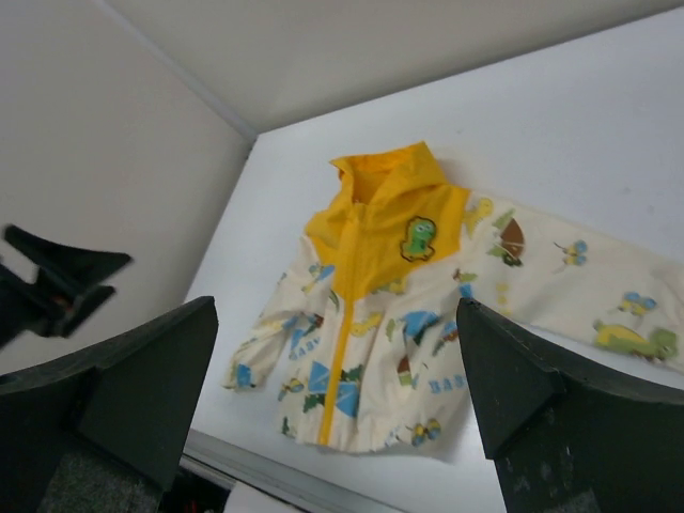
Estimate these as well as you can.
Compute the distance along the gripper's forward axis from the finger tips to the zipper.
[1] 0.395 m
[2] 0.084 m
[3] 0.859 m
[4] 0.182 m
[4] 0.182 m
